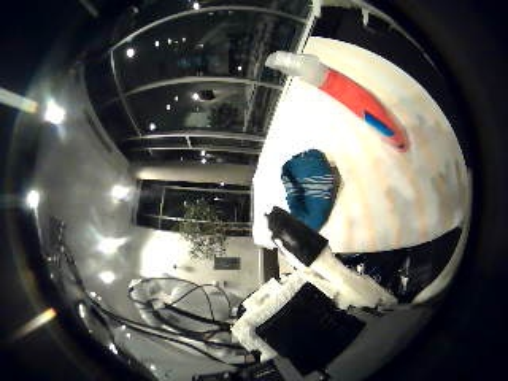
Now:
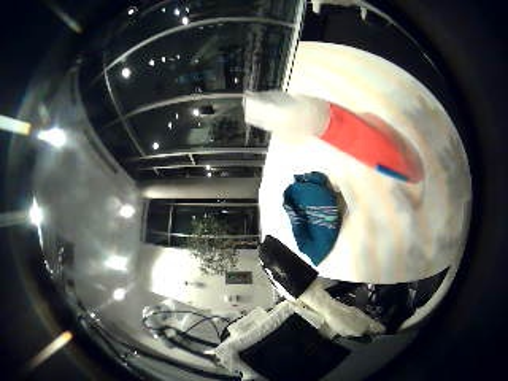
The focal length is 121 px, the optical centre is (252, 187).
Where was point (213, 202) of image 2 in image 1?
[206, 187]
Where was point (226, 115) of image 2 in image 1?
[226, 101]
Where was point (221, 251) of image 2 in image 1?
[211, 236]
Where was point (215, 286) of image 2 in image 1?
[203, 271]
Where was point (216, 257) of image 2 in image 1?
[206, 242]
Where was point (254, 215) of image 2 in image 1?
[245, 203]
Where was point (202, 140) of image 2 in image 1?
[200, 125]
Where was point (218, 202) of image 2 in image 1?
[211, 187]
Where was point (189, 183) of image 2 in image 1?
[183, 166]
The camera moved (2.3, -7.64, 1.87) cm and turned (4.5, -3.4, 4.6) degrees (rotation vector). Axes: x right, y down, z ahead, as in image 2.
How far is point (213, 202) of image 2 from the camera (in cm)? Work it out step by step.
Same point in image 1: (206, 187)
Lens distortion: small
Without the rotation = (206, 187) rotated by (-4.5, 3.4, -4.6) degrees = (214, 200)
Disparity in y = 200 − 202 = -2 px, too small to triangulate
Depth ≈ 412.6 cm
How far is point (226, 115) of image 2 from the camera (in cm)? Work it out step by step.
Same point in image 1: (226, 101)
Lens distortion: too large to triangulate
Depth ≈ 411.0 cm
